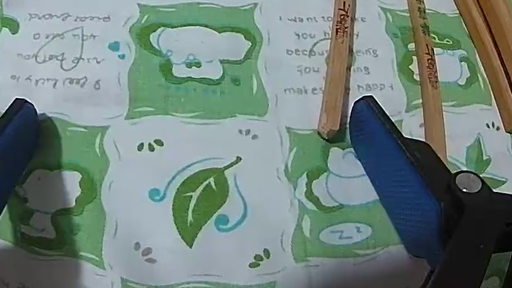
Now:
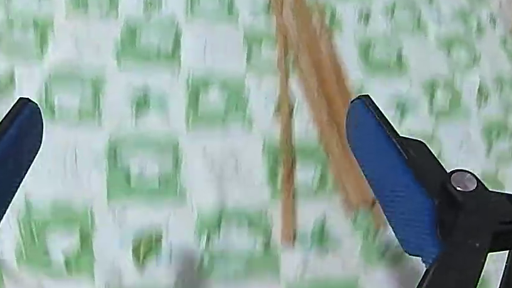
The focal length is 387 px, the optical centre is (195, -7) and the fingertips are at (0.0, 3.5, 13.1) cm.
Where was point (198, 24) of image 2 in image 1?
out of view
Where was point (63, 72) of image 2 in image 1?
out of view
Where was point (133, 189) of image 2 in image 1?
[176, 89]
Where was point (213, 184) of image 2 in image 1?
[313, 77]
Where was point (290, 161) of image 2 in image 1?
[426, 43]
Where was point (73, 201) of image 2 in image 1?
[72, 121]
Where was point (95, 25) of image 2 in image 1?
out of view
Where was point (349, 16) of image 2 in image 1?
out of view
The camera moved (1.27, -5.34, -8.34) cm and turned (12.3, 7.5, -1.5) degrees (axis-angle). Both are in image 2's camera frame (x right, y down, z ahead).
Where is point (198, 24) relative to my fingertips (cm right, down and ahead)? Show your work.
Match in image 1: out of view, so can't triangulate
Estimated depth ≈ 29.7 cm
Right of the camera = (x − centre x) × depth / focal length = (198 − 195) × 29.7 / 387 = 0.2 cm
Down from the camera = (y − centre y) × depth / focal length = (24 − (-7)) × 29.7 / 387 = 2.4 cm
Offset = (right, down, depth) − fingertips = (0.2, 2.4, 29.7) − (0.0, 3.5, 13.1) = (0.2, -1.1, 16.6) cm
If I closed now, would that point be between the fingertips? no
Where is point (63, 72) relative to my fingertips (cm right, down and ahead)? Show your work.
Match in image 1: out of view, so can't triangulate
Estimated depth ≈ 24.5 cm
Right of the camera ≈ -8.8 cm
Down from the camera ≈ 5.3 cm
Offset = (right, down, depth) − fingertips = (-8.8, 5.3, 24.5) − (0.0, 3.5, 13.1) = (-8.8, 1.8, 11.4) cm
If I closed now, would that point be between the fingertips? no
